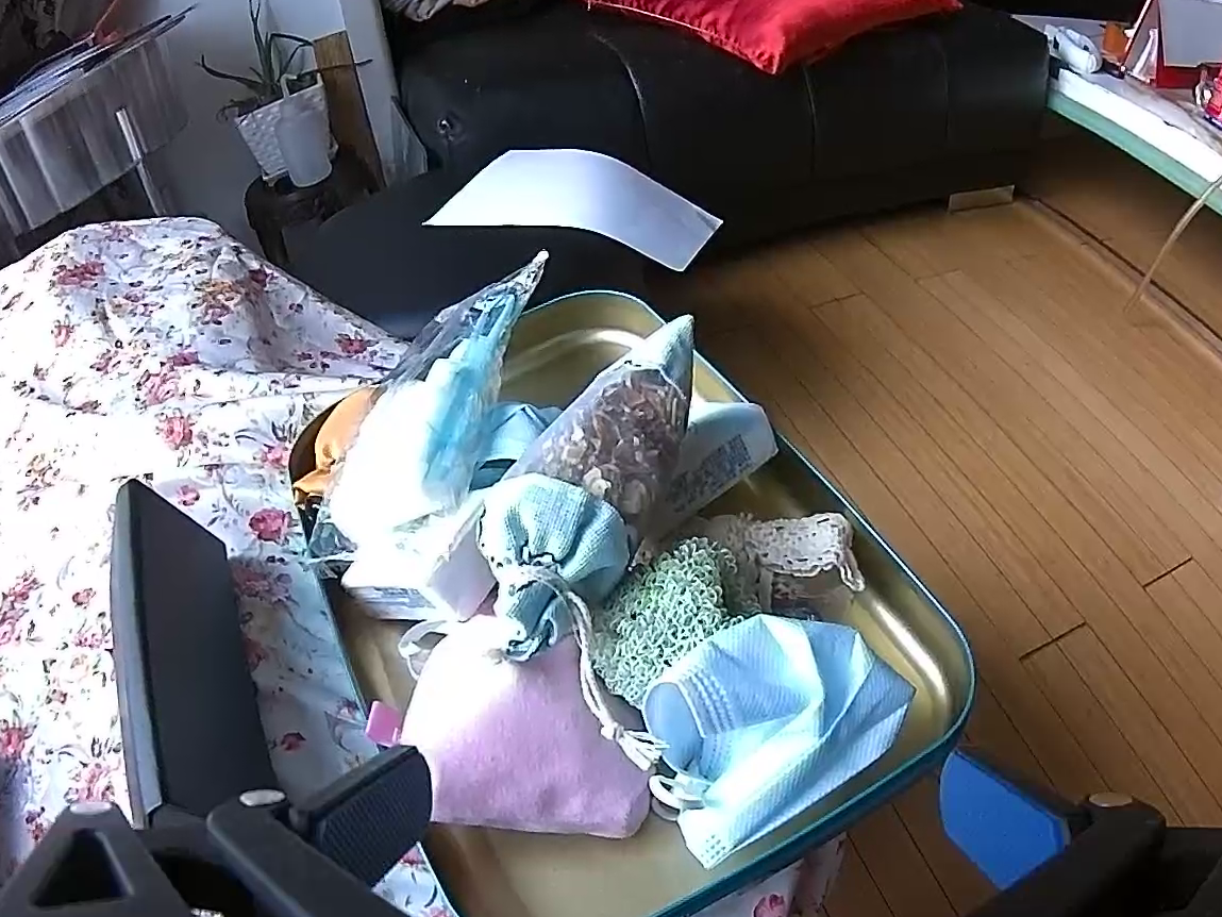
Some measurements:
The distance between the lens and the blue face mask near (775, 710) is 212 mm.
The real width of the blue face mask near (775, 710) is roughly 70 mm.
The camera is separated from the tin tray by 239 mm.
